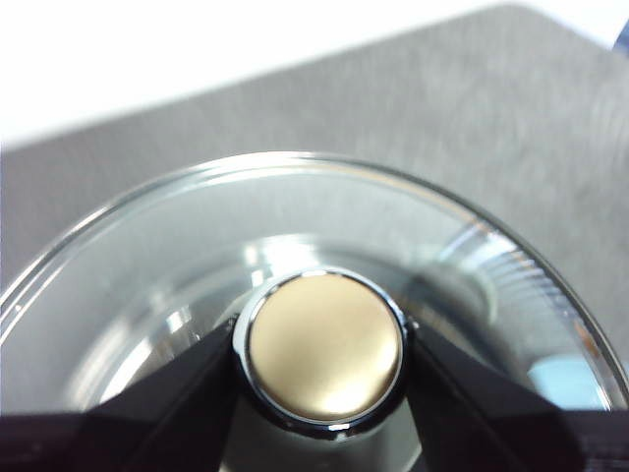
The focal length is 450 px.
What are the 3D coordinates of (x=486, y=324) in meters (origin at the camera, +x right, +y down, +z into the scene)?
(0.075, 0.040, 0.203)

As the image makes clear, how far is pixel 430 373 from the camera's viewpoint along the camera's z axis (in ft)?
0.322

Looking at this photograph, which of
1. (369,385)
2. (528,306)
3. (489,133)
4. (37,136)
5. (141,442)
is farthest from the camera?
(489,133)

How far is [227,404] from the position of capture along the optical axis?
0.356 feet

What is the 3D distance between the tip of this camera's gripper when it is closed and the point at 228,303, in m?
0.073

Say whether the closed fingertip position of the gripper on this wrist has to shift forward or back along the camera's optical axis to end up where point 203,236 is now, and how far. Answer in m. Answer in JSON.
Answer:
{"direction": "forward", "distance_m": 0.074}

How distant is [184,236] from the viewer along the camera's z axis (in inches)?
8.03

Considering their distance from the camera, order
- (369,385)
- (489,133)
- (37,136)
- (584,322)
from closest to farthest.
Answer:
(369,385) < (584,322) < (37,136) < (489,133)

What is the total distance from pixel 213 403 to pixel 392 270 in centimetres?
12.8

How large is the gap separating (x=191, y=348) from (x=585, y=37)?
961 mm

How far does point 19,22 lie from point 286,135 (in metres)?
0.298

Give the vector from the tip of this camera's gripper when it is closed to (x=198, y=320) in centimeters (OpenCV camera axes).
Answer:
(-5.2, 0.8, 5.6)

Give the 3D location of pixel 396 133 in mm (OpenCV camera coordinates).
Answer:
(100, -137, 593)

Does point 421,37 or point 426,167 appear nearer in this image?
point 426,167

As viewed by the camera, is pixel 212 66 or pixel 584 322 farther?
pixel 212 66

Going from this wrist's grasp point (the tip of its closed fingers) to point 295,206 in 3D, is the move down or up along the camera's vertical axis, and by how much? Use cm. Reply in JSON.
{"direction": "up", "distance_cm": 4.2}

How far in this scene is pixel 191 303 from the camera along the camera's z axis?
0.630 feet

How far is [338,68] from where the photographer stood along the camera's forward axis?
2.248ft

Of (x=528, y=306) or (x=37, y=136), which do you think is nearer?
(x=528, y=306)

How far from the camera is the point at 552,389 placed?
8.32 inches

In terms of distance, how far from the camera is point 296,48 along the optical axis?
26.58 inches

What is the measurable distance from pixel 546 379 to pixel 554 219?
1.140ft

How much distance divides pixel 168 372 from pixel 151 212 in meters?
0.125

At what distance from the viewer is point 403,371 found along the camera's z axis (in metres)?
0.102

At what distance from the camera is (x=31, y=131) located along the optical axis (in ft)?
1.708

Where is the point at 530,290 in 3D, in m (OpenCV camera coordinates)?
(0.095, 0.025, 0.205)

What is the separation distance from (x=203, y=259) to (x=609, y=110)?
698 mm
